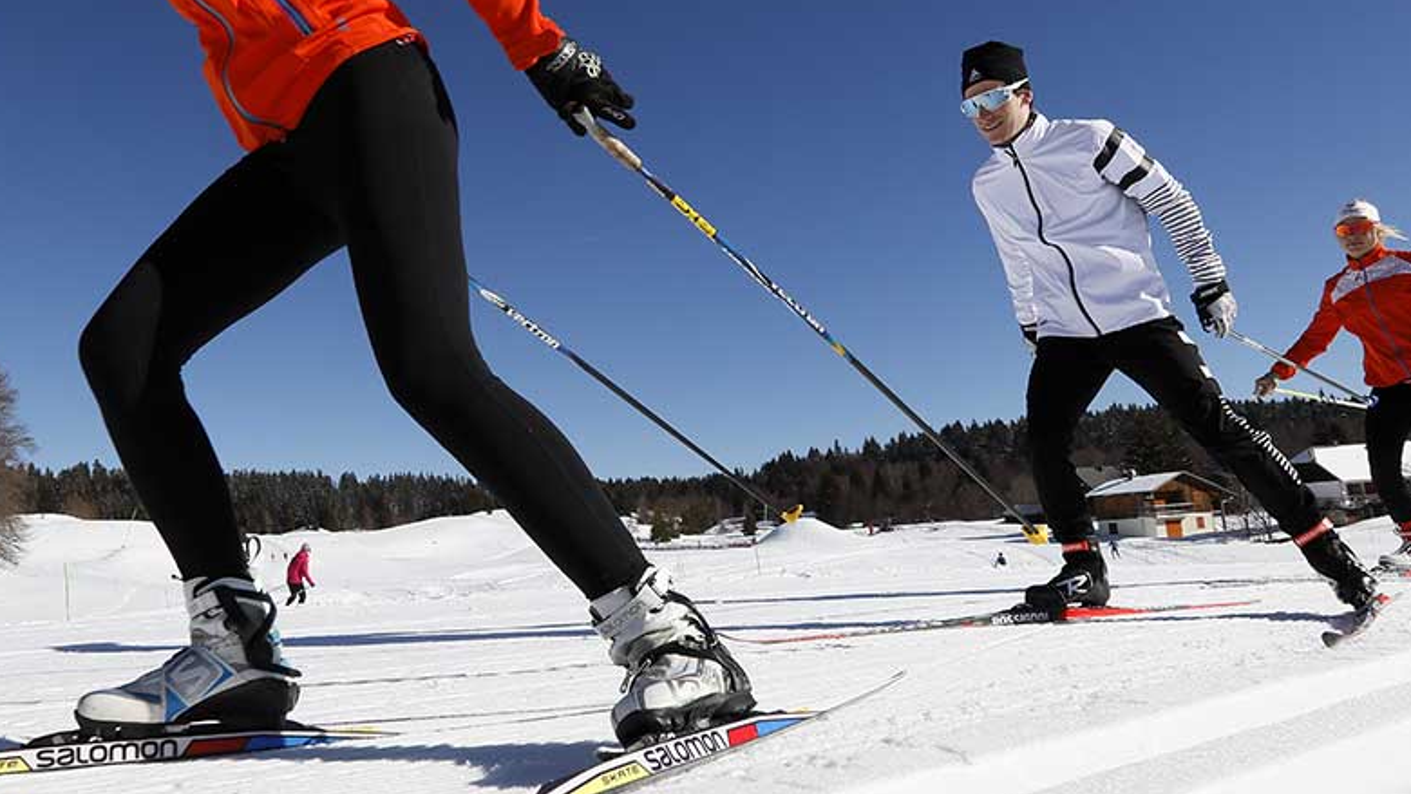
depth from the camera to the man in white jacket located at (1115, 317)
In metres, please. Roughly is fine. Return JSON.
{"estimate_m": 3.18}

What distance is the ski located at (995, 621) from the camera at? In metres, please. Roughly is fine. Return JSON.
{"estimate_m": 2.98}

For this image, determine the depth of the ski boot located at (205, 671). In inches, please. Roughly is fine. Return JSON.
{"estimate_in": 71}

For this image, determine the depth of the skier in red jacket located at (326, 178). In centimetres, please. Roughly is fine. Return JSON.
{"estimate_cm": 173}

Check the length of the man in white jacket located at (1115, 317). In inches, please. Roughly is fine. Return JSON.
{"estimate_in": 68}

